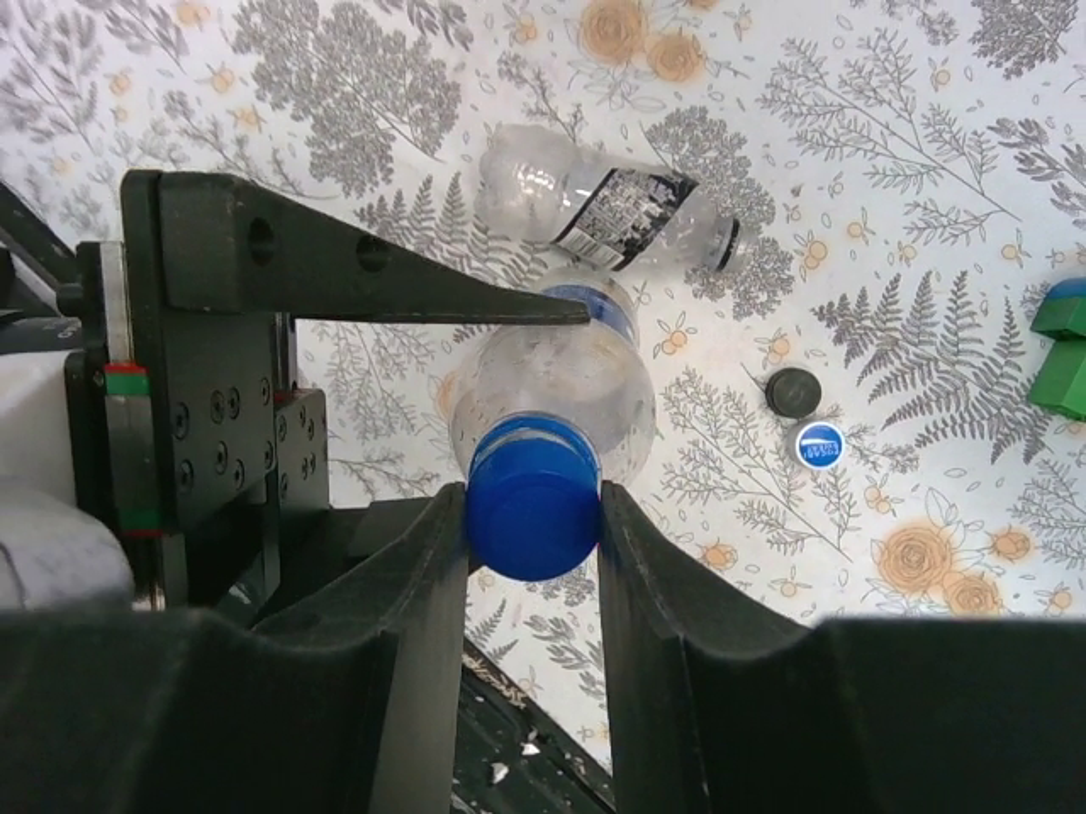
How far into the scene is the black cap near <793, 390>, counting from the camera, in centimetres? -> 39.1
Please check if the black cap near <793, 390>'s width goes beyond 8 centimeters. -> No
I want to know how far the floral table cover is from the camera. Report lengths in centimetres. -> 38.3
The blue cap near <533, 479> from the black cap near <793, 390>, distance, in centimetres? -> 29.5
